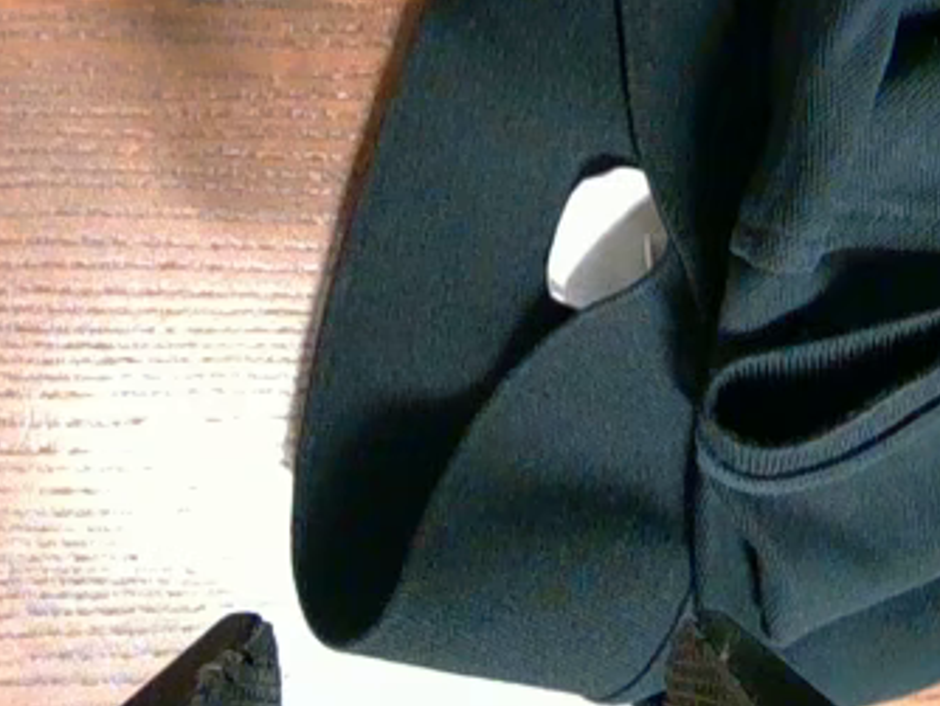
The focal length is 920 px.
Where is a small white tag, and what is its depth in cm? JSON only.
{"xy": [612, 237], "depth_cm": 17.4}
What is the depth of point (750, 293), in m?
0.154
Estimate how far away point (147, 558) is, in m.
0.183
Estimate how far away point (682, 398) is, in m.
0.178
